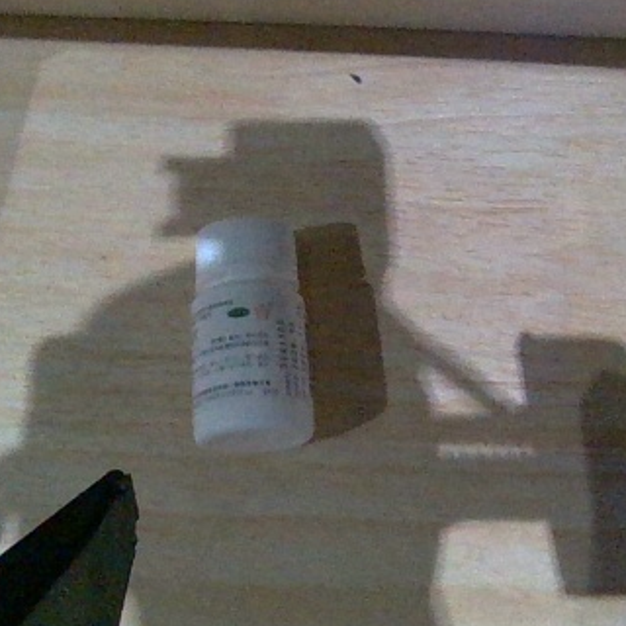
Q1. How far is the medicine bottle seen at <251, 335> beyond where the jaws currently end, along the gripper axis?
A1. approx. 8.6 centimetres

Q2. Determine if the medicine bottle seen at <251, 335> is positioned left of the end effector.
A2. yes

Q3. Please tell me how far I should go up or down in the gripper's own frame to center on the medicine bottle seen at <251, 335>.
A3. 2.6 centimetres down

